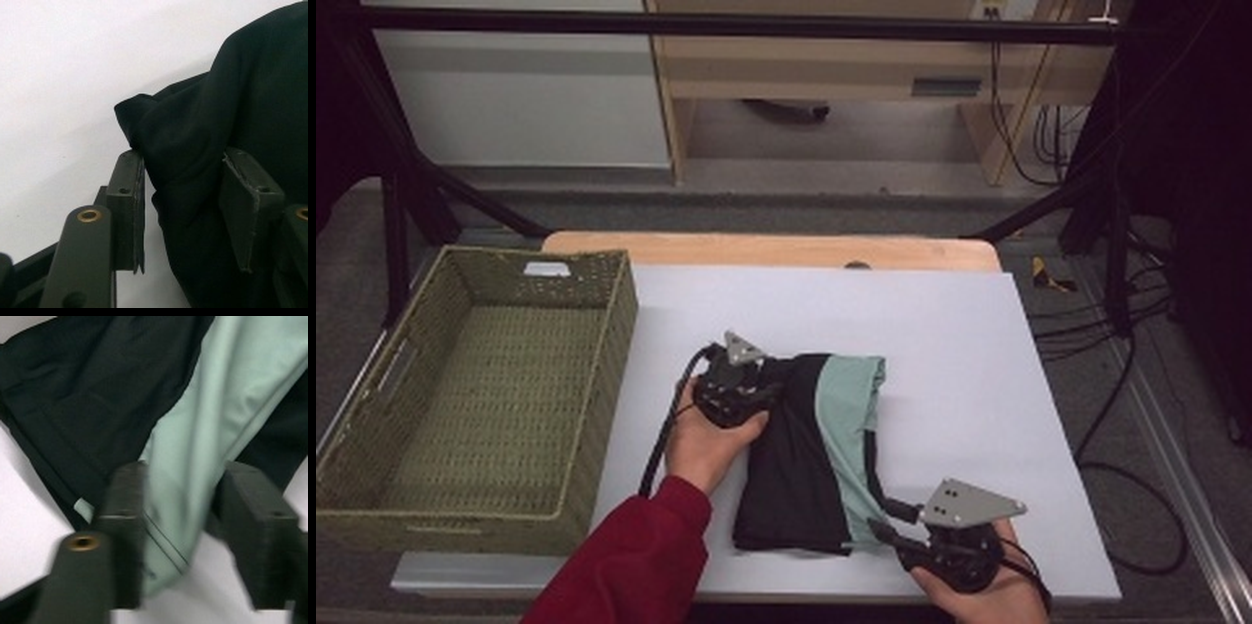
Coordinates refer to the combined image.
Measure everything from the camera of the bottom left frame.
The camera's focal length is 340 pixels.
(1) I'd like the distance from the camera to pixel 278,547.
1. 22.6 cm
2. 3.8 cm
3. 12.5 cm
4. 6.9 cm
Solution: 4
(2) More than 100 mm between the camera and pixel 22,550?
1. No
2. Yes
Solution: 2
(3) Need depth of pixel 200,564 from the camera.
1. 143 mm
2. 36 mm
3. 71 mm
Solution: 1
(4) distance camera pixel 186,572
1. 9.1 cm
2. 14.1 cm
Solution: 2
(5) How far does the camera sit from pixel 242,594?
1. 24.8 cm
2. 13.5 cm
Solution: 2
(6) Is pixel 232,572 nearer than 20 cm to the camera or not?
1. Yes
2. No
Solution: 1
